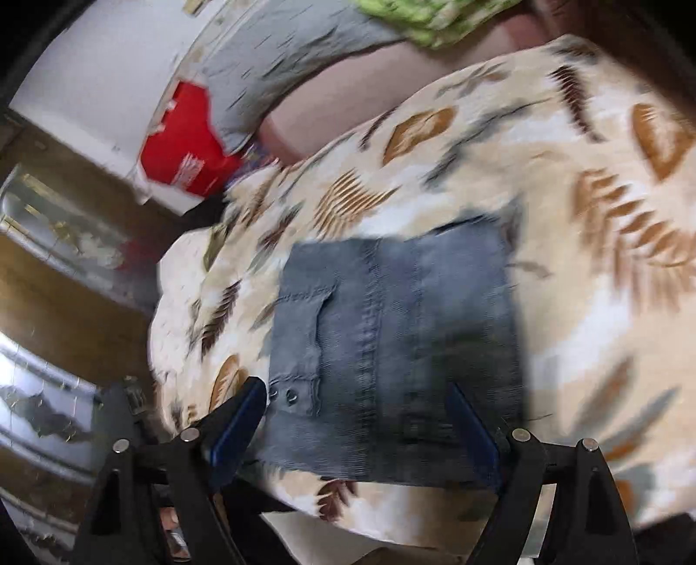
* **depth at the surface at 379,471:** 151 mm
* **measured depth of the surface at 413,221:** 265 mm
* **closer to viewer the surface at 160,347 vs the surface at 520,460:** the surface at 520,460
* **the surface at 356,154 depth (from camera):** 424 mm
